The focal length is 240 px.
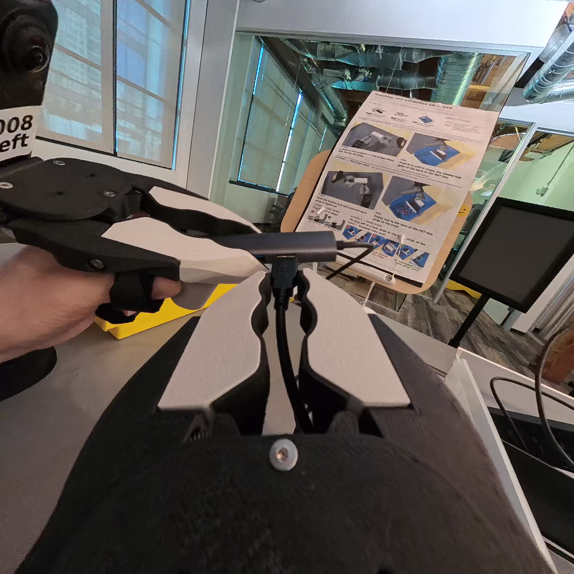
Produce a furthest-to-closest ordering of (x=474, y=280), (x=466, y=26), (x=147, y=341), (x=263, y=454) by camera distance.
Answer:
(x=466, y=26)
(x=474, y=280)
(x=147, y=341)
(x=263, y=454)

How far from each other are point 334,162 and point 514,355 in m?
3.332

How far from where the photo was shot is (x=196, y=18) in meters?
2.644

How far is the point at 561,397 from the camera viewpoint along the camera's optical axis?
31.2 centimetres

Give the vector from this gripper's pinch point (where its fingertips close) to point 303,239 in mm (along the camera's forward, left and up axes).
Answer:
(14, -12, 25)

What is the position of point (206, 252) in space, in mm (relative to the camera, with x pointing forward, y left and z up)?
(141, 47, 20)

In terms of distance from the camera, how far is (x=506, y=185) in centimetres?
429.8

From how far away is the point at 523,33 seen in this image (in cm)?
184.1

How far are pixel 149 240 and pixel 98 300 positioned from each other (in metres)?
0.054

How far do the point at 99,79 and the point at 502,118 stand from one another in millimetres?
4365

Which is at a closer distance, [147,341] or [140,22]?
[147,341]

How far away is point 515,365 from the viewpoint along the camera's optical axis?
2.379 metres

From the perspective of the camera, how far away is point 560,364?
2.187 meters

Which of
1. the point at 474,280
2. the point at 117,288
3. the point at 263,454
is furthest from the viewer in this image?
the point at 474,280

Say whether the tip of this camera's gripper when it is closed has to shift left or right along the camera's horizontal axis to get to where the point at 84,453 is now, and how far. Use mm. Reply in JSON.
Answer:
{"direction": "left", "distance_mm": 44}

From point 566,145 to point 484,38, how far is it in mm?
3485

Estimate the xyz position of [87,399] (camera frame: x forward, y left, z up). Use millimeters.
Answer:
(240, 199, -112)

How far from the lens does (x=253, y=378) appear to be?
7.1cm

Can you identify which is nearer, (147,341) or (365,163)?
(147,341)

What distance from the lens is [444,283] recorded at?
357.1cm

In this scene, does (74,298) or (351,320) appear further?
(74,298)

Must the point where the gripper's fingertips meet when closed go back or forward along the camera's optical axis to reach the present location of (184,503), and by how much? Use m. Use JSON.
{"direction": "back", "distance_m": 0.102}

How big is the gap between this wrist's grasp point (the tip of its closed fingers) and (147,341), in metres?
0.279

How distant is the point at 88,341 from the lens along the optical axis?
0.303m

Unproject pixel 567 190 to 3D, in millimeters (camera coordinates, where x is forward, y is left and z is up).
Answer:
(3333, -3879, 1339)

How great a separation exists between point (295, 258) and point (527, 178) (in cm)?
608.7

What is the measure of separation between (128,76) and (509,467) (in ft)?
11.724
